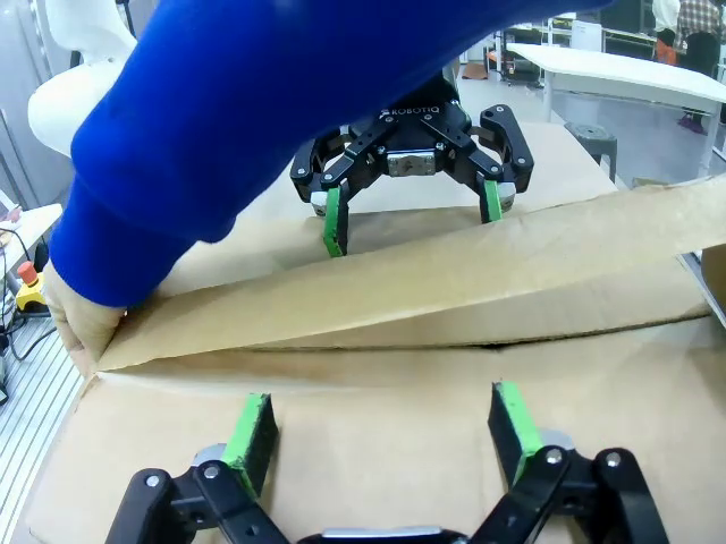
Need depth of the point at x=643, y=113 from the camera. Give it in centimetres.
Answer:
329
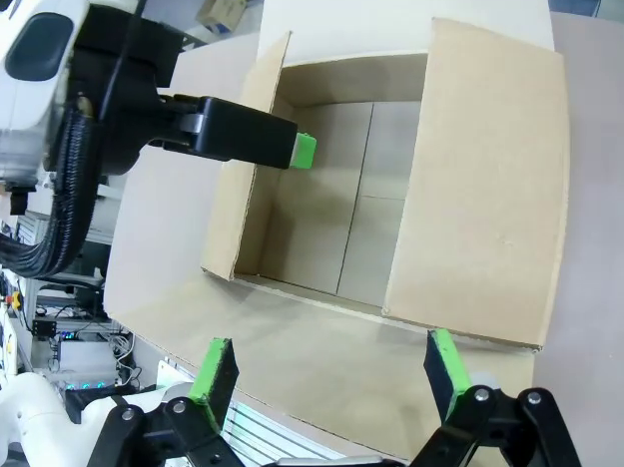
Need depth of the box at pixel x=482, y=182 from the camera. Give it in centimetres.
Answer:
23
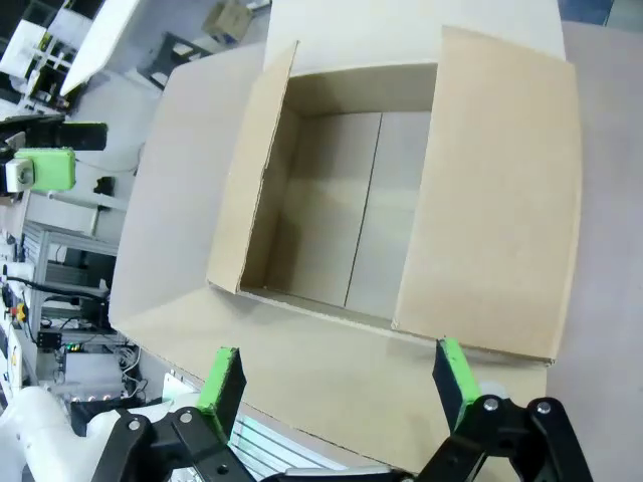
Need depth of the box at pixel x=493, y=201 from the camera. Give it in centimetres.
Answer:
23
